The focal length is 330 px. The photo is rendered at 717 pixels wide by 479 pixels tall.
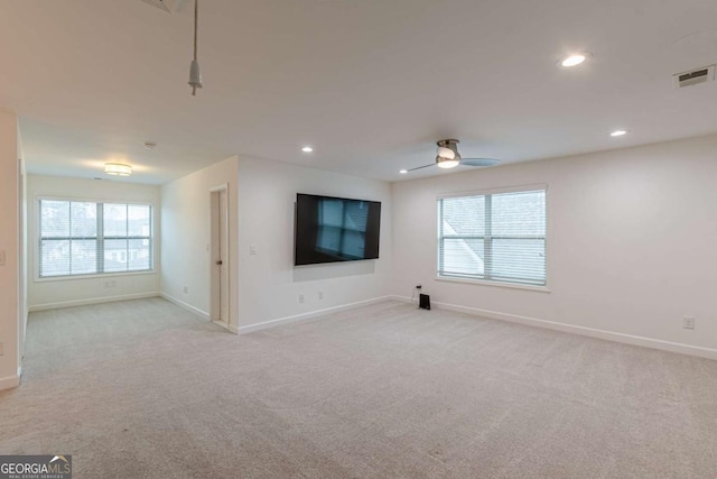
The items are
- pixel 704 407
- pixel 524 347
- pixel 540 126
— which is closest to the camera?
pixel 704 407

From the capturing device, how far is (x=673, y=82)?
2.44m

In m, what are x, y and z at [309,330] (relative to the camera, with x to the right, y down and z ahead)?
(-0.71, 1.31, 4.80)

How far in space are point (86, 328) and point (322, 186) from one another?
13.6ft

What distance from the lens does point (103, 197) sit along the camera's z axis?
22.1 feet

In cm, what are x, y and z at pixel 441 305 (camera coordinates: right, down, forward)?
(154, 122, 612)

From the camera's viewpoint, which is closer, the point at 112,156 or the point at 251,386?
the point at 251,386

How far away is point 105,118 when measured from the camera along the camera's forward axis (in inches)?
125

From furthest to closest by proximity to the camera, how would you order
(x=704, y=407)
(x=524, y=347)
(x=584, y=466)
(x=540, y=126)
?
(x=524, y=347) > (x=540, y=126) > (x=704, y=407) > (x=584, y=466)

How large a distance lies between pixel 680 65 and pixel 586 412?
8.47 ft

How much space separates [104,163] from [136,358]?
316 cm

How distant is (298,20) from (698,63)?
2.59m

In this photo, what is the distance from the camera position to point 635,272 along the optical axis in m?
4.19

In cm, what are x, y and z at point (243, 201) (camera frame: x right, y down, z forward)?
(-162, -54, 466)

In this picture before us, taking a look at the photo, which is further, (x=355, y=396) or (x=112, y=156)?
(x=112, y=156)

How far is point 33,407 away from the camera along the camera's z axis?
269cm

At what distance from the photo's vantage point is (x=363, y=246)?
6250 millimetres

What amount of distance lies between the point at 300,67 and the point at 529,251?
4409mm

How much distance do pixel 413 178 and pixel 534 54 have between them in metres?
4.45

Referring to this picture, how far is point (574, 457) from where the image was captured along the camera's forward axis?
6.90 ft

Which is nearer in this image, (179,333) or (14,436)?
(14,436)

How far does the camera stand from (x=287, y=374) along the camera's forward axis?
3340 mm

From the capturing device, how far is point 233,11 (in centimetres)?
168
